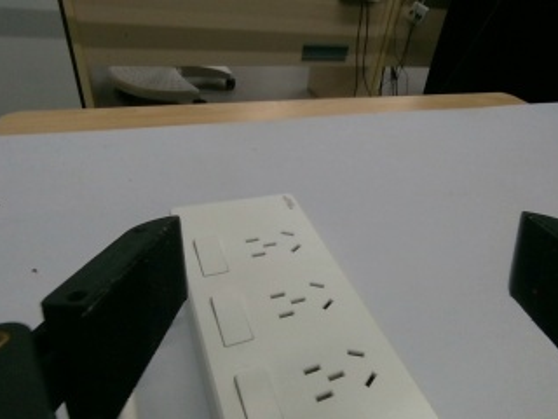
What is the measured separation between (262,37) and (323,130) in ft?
3.792

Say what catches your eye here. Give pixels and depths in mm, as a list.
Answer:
- power strip (288, 306): 195 mm

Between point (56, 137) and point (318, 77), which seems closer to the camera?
point (56, 137)

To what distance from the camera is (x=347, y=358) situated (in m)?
0.173

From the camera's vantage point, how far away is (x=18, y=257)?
0.774 feet

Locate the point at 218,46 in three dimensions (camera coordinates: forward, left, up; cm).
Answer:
(140.5, 21.7, 59.8)

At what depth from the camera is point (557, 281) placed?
3.00 inches

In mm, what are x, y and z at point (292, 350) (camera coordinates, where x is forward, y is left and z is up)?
(175, -6, -65)

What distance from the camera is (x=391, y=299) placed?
0.778 feet

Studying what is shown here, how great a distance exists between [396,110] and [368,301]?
37.9cm

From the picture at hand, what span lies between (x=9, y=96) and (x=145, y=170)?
48.51 inches

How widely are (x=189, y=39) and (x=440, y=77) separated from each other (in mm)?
948

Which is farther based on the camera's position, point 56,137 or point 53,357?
point 56,137

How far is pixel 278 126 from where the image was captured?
0.417 meters

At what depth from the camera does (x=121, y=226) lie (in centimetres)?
26.6

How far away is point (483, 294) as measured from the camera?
0.813 feet

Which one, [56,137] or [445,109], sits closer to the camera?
[56,137]

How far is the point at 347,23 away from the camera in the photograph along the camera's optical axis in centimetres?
150.0
